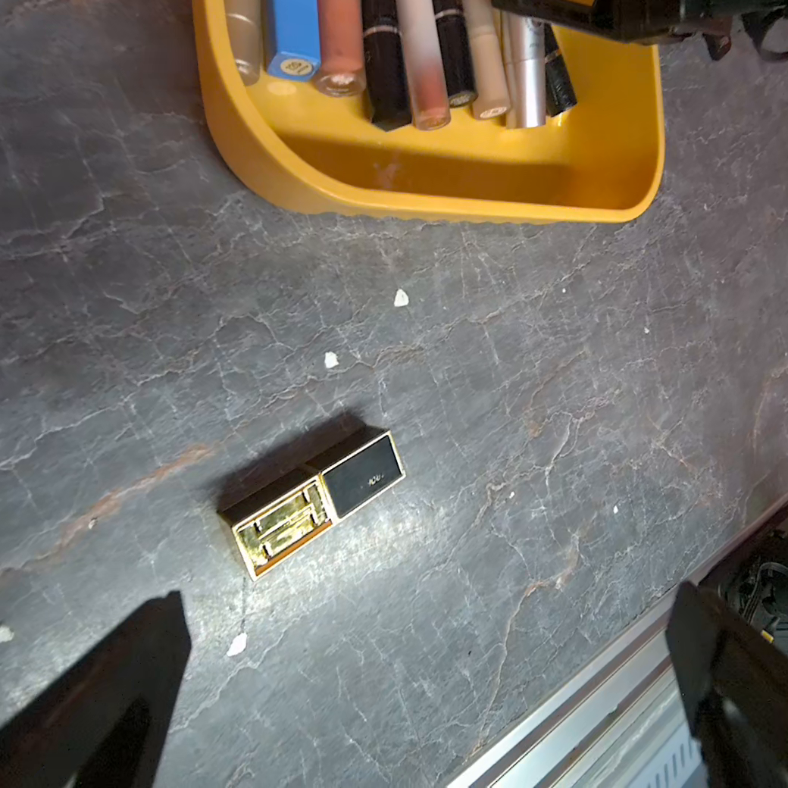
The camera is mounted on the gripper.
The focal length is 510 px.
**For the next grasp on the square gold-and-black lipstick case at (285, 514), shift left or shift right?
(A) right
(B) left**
(B) left

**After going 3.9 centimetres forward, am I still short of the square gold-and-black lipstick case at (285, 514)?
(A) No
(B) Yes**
(B) Yes

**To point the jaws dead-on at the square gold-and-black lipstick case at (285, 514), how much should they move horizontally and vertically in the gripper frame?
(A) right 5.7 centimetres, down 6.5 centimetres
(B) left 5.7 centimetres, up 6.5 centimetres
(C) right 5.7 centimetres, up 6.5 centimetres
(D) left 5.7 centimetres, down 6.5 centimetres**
(D) left 5.7 centimetres, down 6.5 centimetres

